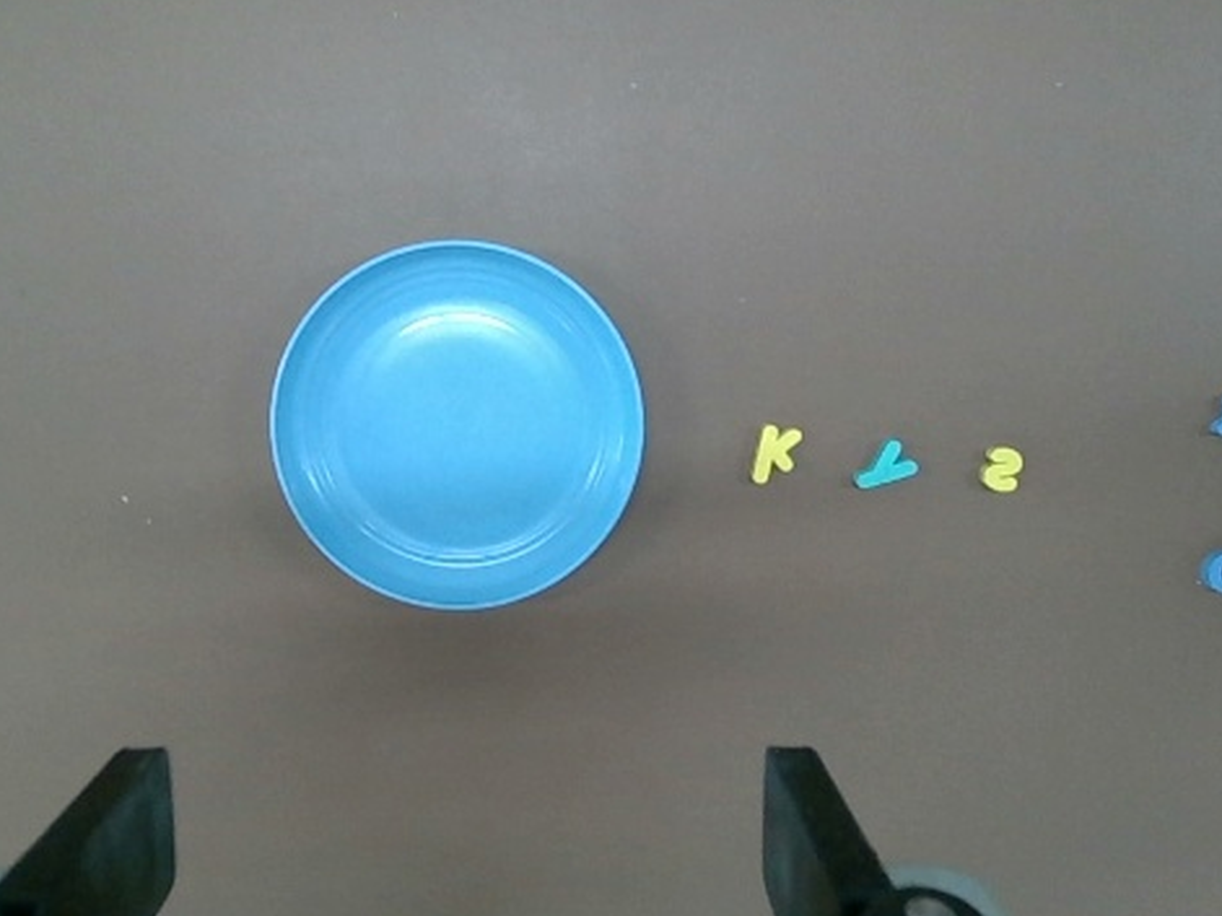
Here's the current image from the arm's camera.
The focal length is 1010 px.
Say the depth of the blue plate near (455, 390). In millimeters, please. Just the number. 549
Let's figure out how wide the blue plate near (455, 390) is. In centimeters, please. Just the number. 19.6
